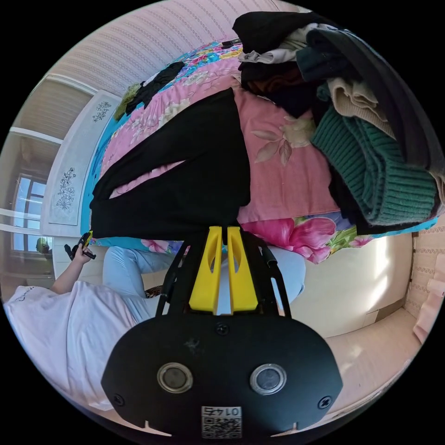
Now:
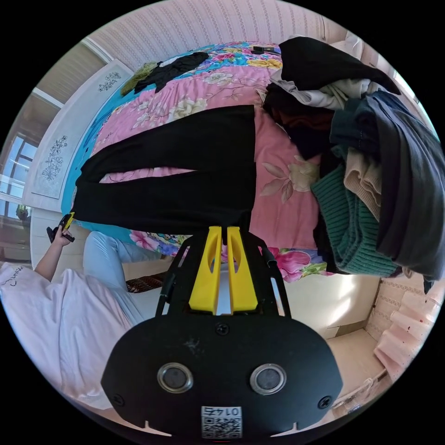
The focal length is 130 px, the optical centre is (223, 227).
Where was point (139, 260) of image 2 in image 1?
[160, 269]
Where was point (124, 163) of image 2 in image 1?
[127, 175]
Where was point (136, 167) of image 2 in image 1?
[137, 175]
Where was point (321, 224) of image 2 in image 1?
[335, 177]
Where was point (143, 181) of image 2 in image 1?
[144, 186]
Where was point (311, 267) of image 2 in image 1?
[339, 237]
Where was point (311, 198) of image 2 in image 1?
[315, 151]
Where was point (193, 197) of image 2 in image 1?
[189, 185]
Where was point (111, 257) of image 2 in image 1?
[129, 267]
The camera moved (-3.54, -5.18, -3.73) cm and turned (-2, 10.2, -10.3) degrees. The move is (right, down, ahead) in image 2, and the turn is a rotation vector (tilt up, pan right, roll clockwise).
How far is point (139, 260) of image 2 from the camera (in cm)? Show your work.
Same point in image 1: (160, 269)
Lens distortion: too large to triangulate
Depth by eye ≈ 70.0 cm
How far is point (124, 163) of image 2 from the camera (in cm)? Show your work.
Same point in image 1: (127, 175)
Lens distortion: too large to triangulate
Depth by eye ≈ 37.4 cm
